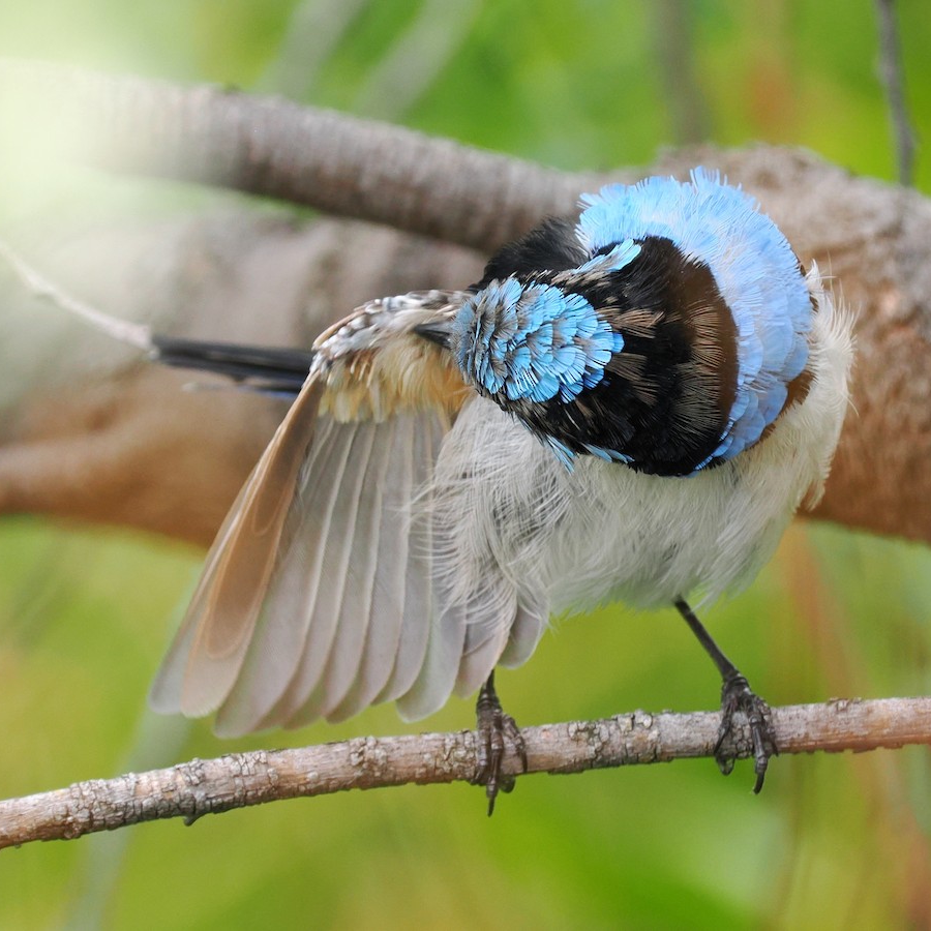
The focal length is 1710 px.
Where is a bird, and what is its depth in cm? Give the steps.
Location: (518, 466)
Edges: (151, 694), (826, 287)
Size in the image = √((826 - 151)² + (694 - 287)²) = 788 px
True size ≈ 7.5 cm
Distance from the camera = focal length × true size / size in the image = 1710 × 7.5 / 788 = 16.3 cm
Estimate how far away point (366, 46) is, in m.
0.209
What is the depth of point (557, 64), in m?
0.201
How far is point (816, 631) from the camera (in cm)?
19.2
